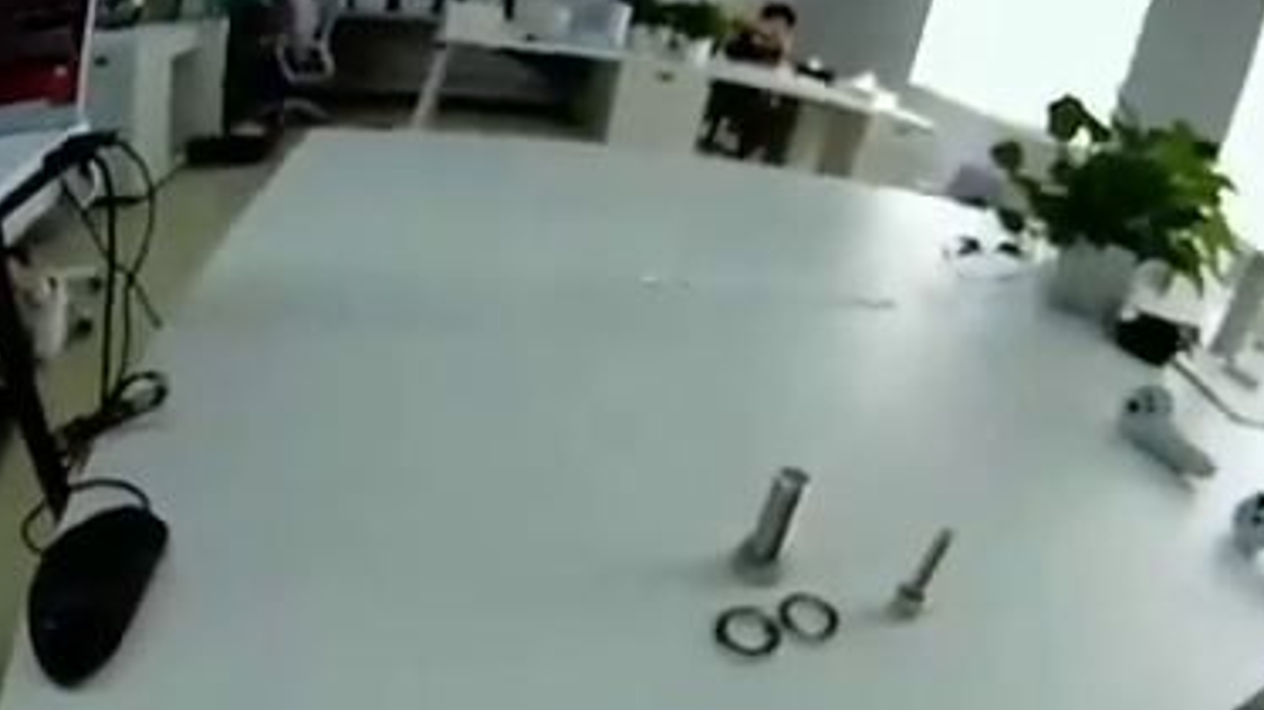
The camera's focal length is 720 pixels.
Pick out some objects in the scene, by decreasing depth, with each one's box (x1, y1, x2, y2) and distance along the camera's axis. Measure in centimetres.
1. green potted plant: [990, 98, 1237, 321], 90.4 cm
2. white game controller: [1119, 385, 1217, 480], 65.6 cm
3. metal cylinder: [733, 467, 808, 578], 39.7 cm

